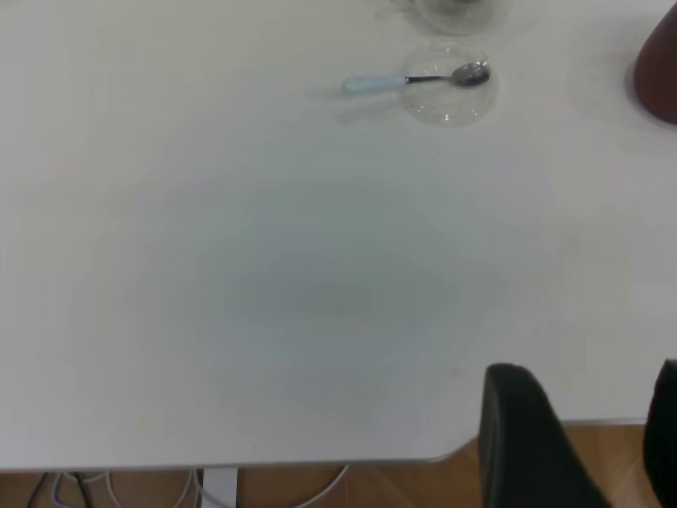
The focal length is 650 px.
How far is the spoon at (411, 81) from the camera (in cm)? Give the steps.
True size ≈ 13.4 cm
Edges: (343, 90), (490, 71)
Size in pixels = sqrt((490 - 343)^2 + (90 - 71)^2) = 148 px
Distance from the camera = focal length * true size / size in pixels = 650 * 13.4 / 148 = 58.9 cm
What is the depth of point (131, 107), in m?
0.569
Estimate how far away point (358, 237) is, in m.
0.517
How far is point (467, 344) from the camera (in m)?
0.481
